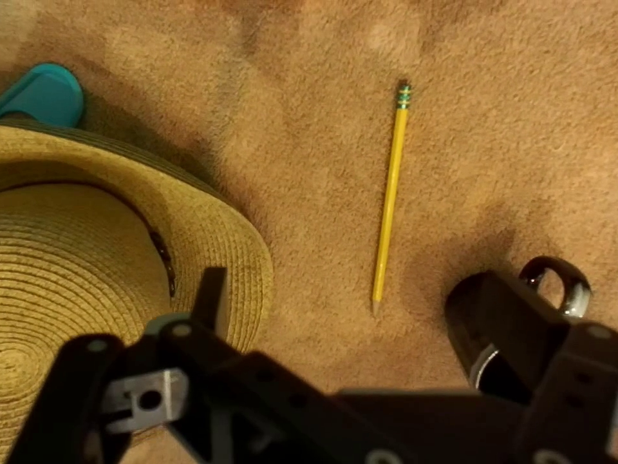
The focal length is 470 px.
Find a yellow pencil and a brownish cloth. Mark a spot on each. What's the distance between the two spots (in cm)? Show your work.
Yellow pencil: pixel (390, 206), depth ≈ 32.8 cm
Brownish cloth: pixel (523, 148), depth ≈ 31.3 cm
Offset in the image plane ≈ 9.2 cm
Depth offset = 32.8 - 31.3 = 1.5 cm
Straight-line distance = sqrt(offset in the image plane^2 + depth offset^2) = sqrt(9.2^2 + 1.5^2) = 9.3 cm
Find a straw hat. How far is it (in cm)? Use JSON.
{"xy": [2, 290], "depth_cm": 23.6}
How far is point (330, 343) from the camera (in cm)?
38.1
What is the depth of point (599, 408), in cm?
8.3
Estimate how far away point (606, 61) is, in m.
0.290
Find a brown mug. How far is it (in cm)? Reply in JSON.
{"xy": [463, 315], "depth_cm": 32.0}
